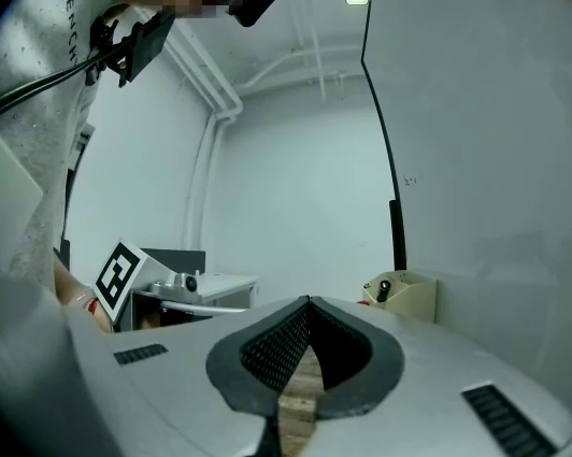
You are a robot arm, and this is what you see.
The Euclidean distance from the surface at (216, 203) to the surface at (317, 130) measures 157 cm.
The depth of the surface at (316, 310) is 10 cm.
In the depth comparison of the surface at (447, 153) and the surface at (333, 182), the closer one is the surface at (447, 153).
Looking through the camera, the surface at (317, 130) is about 175 cm away.
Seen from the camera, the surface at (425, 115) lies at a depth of 17 cm.
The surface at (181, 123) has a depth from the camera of 147 cm.
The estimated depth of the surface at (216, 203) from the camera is 202 cm.
